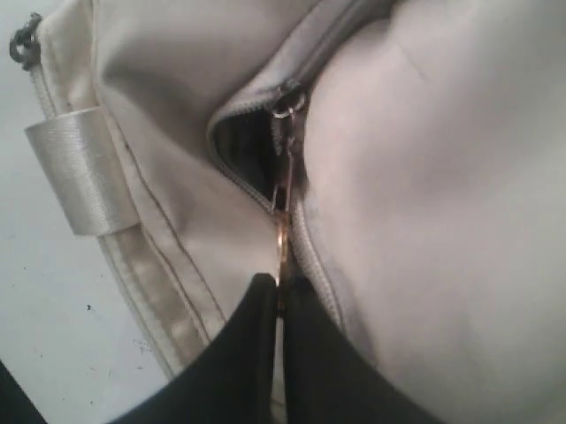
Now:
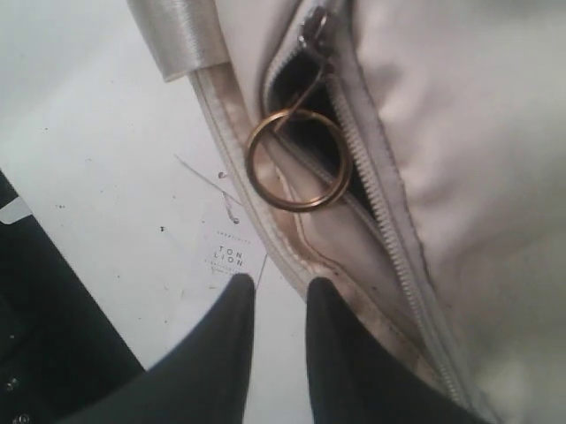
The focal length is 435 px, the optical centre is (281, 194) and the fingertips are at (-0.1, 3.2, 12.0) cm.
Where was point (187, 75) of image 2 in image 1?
[95, 238]
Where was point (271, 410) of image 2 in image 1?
out of view
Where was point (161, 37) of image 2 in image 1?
[68, 200]
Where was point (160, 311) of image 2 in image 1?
[86, 392]
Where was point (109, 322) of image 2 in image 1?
[32, 401]
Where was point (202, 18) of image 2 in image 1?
[106, 185]
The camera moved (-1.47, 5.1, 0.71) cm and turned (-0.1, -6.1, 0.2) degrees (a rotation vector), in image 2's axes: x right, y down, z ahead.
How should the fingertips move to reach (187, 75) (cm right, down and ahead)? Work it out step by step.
In image 1: (95, 238)
Lens distortion: small
Without the rotation = (95, 238) rotated by (0.1, 6.1, -0.2) degrees = (148, 236)
Shift in y = 236 - 75 = 161 px
Pixels from centre = 236 - 194 = 42 px
Depth = (focal length * move down - pixels from centre * move ahead) / shift = (435 * 5.1 - 42 * 0.71) / 161 = (2218.5 - 29.82) / 161 = 2188.68 / 161 = 13.6 cm
Right of the camera = (x - centre x) * depth / focal length = (187 - 281) * 13.6 / 435 = -2.9 cm
Down from the camera = (y - centre y) * depth / focal length = (75 - 194) * 13.6 / 435 = -3.7 cm
Offset = (right, down, depth) - fingertips = (-2.9, -3.7, 13.6) - (-0.1, 3.2, 12.0) = (-2.8, -6.9, 1.6) cm
Is that point where the fingertips would close? no
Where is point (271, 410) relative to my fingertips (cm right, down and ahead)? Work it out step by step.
In image 1: out of view, so can't triangulate
Depth ≈ 27.9 cm
Right of the camera ≈ -0.6 cm
Down from the camera ≈ 13.7 cm
Offset = (right, down, depth) - fingertips = (-0.6, 13.7, 27.9) - (-0.1, 3.2, 12.0) = (-0.5, 10.5, 15.9) cm
Is that point where the fingertips would close? no
